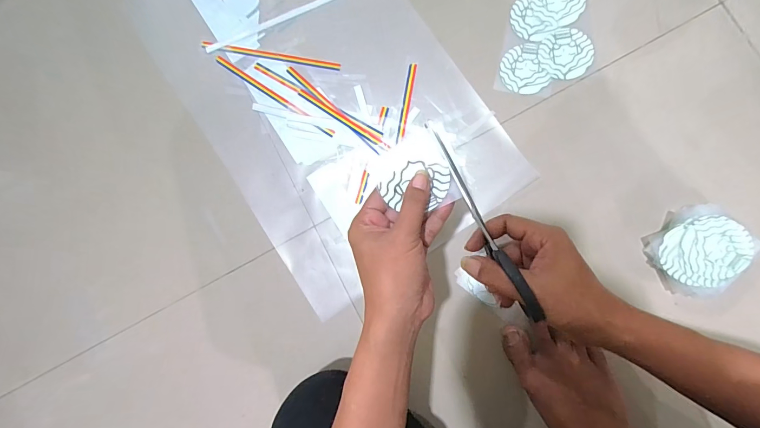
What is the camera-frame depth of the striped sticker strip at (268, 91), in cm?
53.9
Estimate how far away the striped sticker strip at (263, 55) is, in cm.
54.2
